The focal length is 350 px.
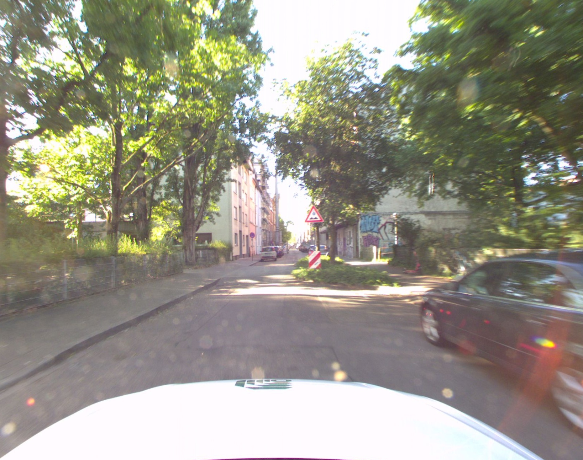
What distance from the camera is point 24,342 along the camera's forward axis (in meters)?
5.06

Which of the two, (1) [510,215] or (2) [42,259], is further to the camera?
(1) [510,215]

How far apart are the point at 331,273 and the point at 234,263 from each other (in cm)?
1626

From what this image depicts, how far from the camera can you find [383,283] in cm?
1235

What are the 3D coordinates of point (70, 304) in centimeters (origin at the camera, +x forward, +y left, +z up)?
(842, 578, -191)

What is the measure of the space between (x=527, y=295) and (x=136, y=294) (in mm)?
9974

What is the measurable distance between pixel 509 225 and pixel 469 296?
1001 cm

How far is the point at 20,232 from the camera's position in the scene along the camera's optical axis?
2361cm

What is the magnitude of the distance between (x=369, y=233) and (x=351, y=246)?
4619 millimetres

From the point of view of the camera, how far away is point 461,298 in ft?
15.0

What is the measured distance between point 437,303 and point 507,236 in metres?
8.88

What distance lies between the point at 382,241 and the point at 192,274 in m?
19.4

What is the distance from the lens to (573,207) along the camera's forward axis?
10056mm

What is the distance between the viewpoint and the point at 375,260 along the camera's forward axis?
27.1 metres

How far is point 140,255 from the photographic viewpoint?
13084 mm

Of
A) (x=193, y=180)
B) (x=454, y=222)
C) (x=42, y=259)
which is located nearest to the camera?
(x=42, y=259)

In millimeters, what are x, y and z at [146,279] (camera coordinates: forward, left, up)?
(13488, 5945, -2020)

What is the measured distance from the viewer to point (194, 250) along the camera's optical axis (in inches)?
943

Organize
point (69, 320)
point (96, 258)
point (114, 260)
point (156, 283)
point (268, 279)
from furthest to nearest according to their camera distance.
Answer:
1. point (268, 279)
2. point (156, 283)
3. point (114, 260)
4. point (96, 258)
5. point (69, 320)

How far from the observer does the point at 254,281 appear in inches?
600

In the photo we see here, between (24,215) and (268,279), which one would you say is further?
(24,215)

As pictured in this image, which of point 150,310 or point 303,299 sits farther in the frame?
point 303,299

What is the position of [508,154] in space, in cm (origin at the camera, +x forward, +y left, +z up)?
(1297, -746, 256)
